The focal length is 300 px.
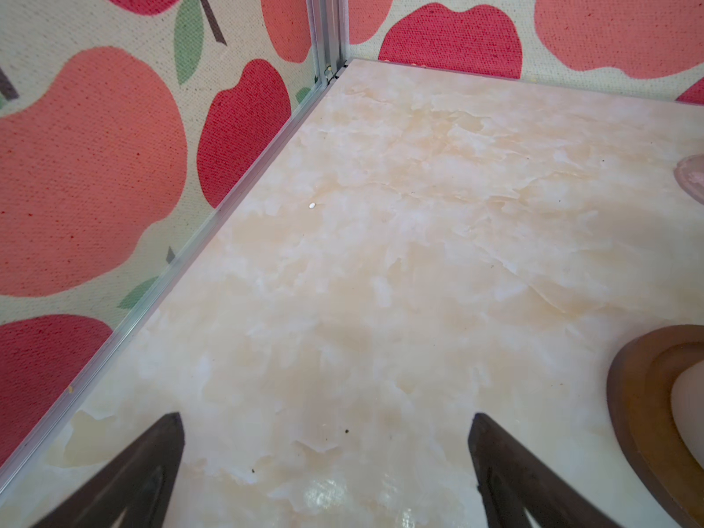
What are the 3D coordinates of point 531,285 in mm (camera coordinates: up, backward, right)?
(-14, -224, 126)

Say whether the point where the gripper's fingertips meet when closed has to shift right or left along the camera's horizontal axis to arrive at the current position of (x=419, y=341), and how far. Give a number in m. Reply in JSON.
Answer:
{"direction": "right", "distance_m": 0.054}

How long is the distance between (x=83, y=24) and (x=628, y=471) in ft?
1.314

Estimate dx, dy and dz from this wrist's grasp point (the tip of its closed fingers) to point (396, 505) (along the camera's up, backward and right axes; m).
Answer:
(-0.070, -0.067, 0.032)

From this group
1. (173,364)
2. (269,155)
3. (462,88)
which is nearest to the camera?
(173,364)

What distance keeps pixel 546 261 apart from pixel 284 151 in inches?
10.09

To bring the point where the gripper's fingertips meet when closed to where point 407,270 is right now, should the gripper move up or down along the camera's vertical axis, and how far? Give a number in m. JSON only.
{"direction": "up", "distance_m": 0.045}

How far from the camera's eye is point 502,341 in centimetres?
20.4

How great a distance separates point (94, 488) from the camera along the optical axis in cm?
6.0

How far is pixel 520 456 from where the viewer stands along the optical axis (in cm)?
7.7

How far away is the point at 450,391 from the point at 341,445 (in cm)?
7.3

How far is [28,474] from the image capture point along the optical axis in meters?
0.168

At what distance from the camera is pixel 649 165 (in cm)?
27.8

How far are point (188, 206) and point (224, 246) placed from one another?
0.295 ft

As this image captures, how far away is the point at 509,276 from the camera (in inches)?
8.98

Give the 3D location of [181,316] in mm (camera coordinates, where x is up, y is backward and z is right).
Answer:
(-38, -218, -133)

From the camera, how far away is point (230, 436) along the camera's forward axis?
0.178m

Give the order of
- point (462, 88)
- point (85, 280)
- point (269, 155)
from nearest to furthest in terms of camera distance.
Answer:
point (85, 280), point (462, 88), point (269, 155)

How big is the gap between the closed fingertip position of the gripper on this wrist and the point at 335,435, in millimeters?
95

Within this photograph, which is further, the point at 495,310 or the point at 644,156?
the point at 644,156

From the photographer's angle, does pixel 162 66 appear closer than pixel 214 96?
Yes

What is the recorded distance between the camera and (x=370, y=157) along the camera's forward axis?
0.301 metres

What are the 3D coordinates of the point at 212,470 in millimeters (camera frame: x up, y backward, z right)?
(-113, -169, -83)

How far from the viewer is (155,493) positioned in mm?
78

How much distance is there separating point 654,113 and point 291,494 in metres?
0.437

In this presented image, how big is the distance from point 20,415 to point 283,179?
0.277 meters

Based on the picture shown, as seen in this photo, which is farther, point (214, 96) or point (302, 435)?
point (214, 96)
